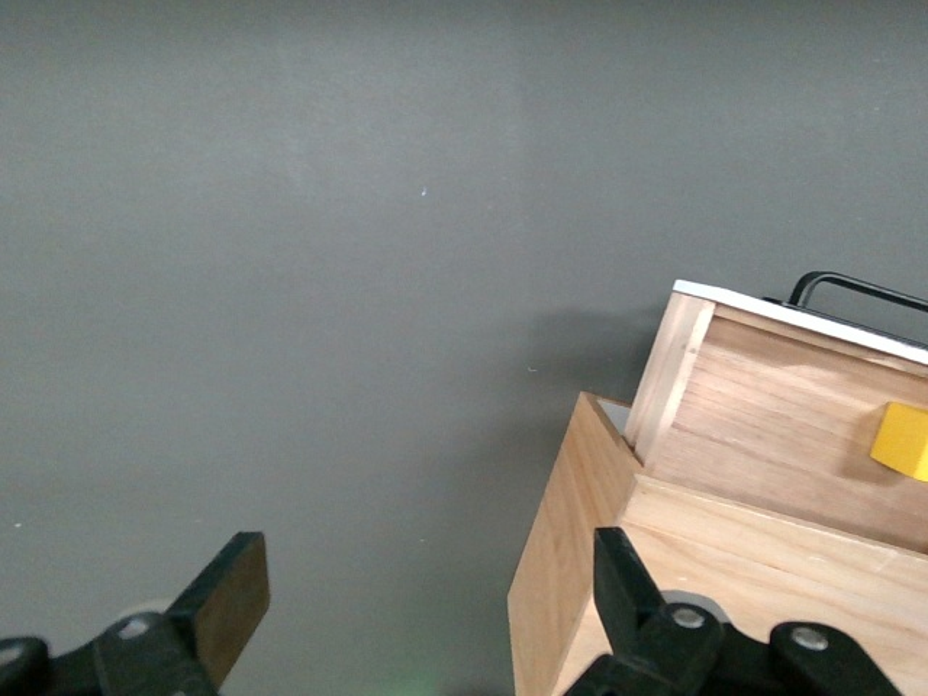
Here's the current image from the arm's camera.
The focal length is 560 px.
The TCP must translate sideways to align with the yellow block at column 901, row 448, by 13.2 in to the right.
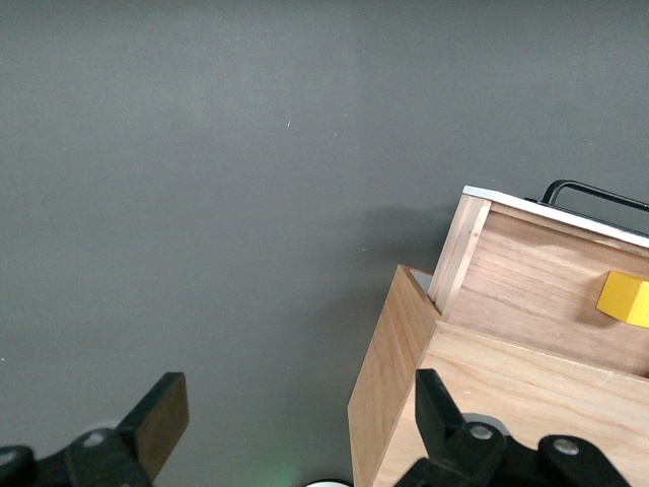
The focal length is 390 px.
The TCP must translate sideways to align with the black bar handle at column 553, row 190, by 9.5 in to the right.
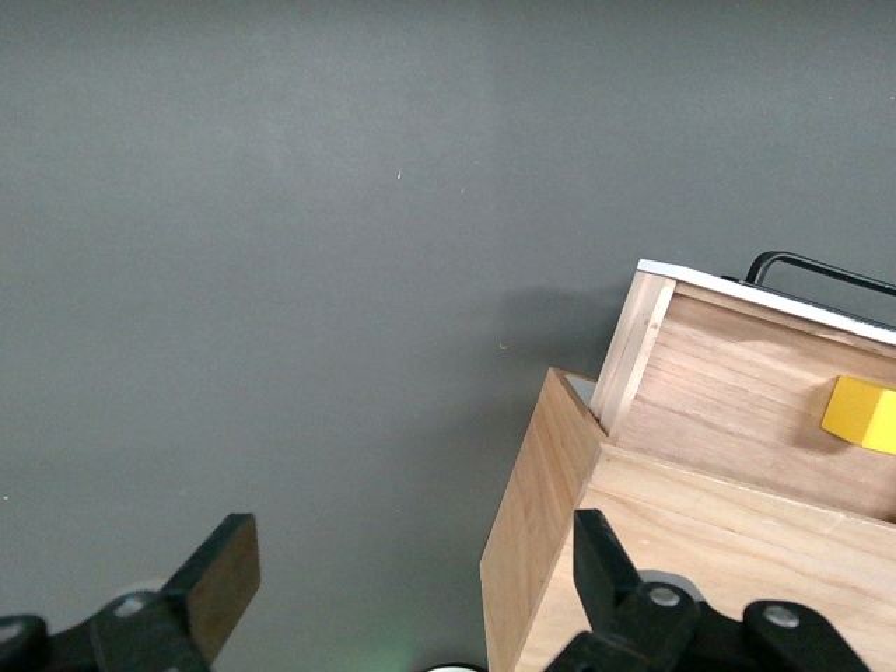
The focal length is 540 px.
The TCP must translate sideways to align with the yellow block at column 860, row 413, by 13.0 in to the right.
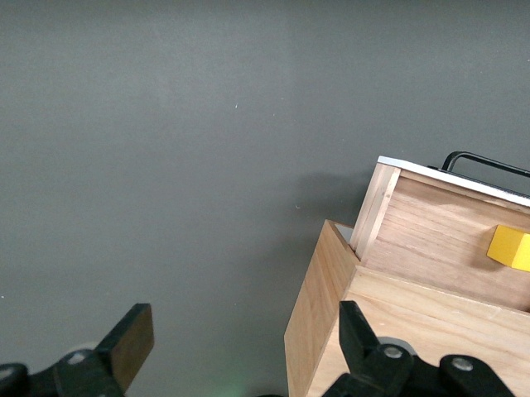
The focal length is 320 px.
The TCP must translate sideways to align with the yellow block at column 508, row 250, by 12.9 in to the right.
